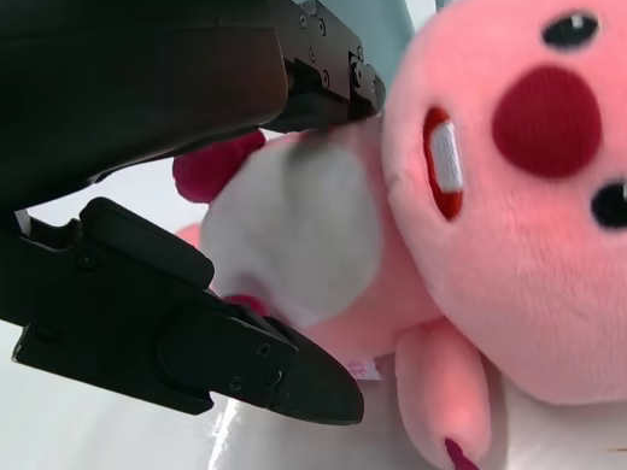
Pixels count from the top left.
Pixel x=63, y=128 lies at roughly 6.1 cm from the camera.
Relative to the camera, pixel x=349, y=329 sits at a depth of 14.8 cm.
The distance from the camera to the doll at x=531, y=191 is 9.8 cm.
In this image, the depth of pixel x=305, y=454 is roughly 17.1 cm.
Taking depth into account, the doll at x=531, y=191 and pixel x=15, y=392 are 29.2 cm apart.
From where the picture was taken, pixel x=481, y=187 is about 10.2 cm away.
